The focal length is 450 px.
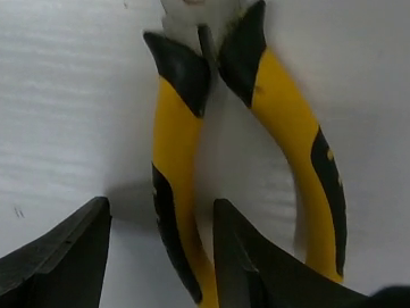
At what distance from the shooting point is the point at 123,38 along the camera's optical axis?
13.0cm

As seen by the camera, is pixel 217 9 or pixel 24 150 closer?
pixel 217 9

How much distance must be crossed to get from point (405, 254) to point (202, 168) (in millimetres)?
76

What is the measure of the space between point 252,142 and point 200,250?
0.128 ft

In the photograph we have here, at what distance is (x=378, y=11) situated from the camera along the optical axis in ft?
0.418

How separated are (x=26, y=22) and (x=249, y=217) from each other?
0.093 meters

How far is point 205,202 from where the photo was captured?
0.149 m

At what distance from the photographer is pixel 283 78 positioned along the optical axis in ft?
0.409

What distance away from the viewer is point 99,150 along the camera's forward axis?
143mm

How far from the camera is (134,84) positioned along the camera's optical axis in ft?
0.442

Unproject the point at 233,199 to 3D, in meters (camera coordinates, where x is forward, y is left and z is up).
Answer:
(0.149, -0.009, -0.015)

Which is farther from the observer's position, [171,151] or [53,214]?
[53,214]

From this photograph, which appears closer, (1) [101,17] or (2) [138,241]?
(1) [101,17]

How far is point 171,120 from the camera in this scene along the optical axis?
0.415 feet

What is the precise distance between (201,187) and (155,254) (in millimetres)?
31

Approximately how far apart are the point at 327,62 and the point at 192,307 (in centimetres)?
9.8

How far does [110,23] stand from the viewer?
12.8cm

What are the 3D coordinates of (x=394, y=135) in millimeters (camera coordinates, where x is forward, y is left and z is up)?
(141, -58, 6)

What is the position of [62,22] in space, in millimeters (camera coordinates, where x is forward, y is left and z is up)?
(128, 42, 39)

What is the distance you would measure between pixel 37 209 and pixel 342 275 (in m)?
0.105

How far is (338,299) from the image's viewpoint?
0.233 feet
